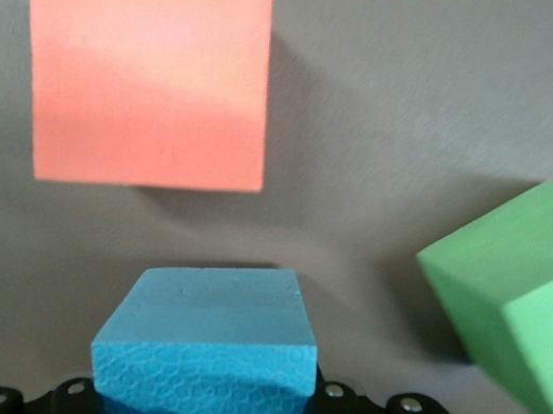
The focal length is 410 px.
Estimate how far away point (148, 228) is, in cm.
16.9
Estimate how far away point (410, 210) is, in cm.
16.5
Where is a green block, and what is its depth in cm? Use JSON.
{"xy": [513, 291], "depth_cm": 11.4}
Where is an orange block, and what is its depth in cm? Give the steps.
Pixel: (151, 71)
Edges: (33, 72), (267, 72)
Apparent span = 267 - 33 = 234 px
Physical span ≈ 6.0 cm
Depth = focal length × physical span / apparent span = 410 × 6.0 / 234 = 10.5 cm
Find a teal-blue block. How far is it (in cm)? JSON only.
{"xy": [205, 358], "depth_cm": 10.3}
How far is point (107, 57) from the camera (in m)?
0.102
